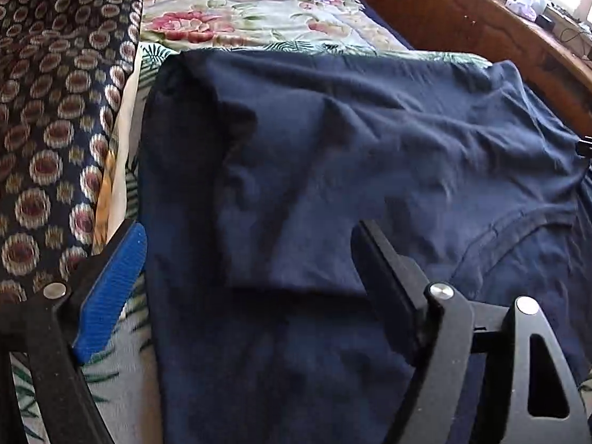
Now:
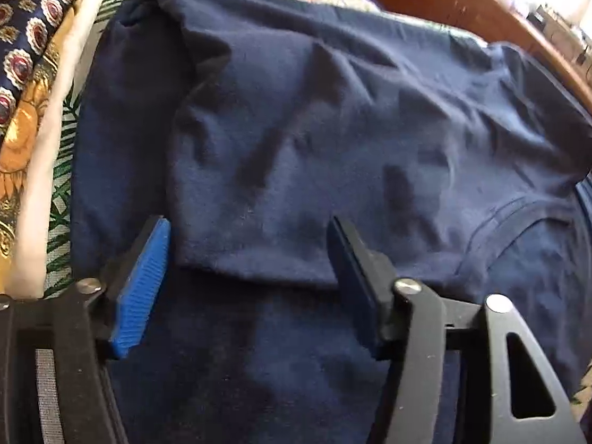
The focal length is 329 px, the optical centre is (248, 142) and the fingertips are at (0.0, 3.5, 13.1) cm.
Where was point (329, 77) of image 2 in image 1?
[339, 126]
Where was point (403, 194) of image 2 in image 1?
[403, 219]
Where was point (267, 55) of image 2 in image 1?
[286, 115]
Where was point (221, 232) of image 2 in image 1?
[259, 260]
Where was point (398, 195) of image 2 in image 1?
[399, 221]
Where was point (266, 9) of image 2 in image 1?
[283, 70]
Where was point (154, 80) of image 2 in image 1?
[196, 144]
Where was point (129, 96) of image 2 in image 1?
[176, 158]
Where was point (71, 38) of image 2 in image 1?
[122, 109]
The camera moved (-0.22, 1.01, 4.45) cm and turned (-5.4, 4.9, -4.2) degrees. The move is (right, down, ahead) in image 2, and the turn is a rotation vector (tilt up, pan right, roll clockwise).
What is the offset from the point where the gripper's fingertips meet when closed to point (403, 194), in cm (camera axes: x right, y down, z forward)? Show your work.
Match in image 1: (403, 219)
Lens distortion: noticeable, but triangulation still works here
Corrected for the turn = (403, 219) rotated by (5.4, -4.9, 4.2) degrees = (363, 194)
Disparity in x = 363 - 403 = -40 px
Pixels from centre = 363 - 248 = 115 px
Depth = (focal length * move right - pixels from centre * move ahead) / disparity = (329 * (-0.22) - 115 * 4.45) / (-40) = (-72.38 - 511.75) / (-40) = -584.13 / (-40) = 14.6 cm
Right of the camera: about 7.5 cm
Down from the camera: about 2.5 cm
From the fingertips = (right, down, depth) - fingertips = (7.5, 2.5, 14.6) - (0.0, 3.5, 13.1) = (7.5, -1.0, 1.5) cm
Is that point where the fingertips would close? no
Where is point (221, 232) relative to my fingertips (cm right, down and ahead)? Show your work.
Match in image 1: (259, 260)
Lens distortion: small
Corrected for the turn = (259, 260) rotated by (5.4, -4.9, 4.2) degrees = (224, 226)
Disparity in y = 226 - 232 = -6 px, too small to triangulate
Depth: about 11.7 cm
Right of the camera = (x - centre x) * depth / focal length = (221 - 248) * 11.7 / 329 = -1.0 cm
Down from the camera = (y - centre y) * depth / focal length = (232 - 142) * 11.7 / 329 = 3.2 cm
From the fingertips = (right, down, depth) - fingertips = (-1.0, 3.2, 11.7) - (0.0, 3.5, 13.1) = (-1.0, -0.3, -1.4) cm
Is that point where the fingertips would close? yes
